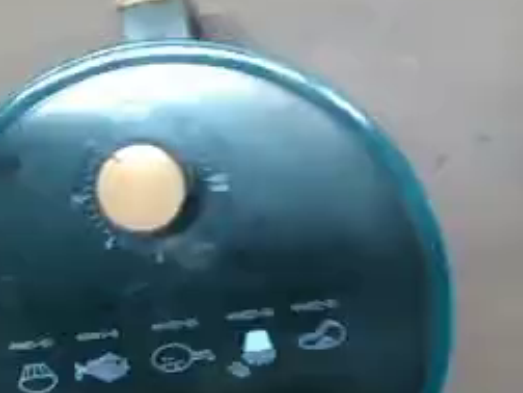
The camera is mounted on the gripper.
(1) At what distance from the camera does the small tan knob appear in cm? Use a full sentence.
Solution: The distance from the camera to the small tan knob is 27.9 centimetres.
(2) I'd like to know the width of the small tan knob. (Unit: cm) Use a full sentence.
Solution: The small tan knob is roughly 3.0 centimetres across.
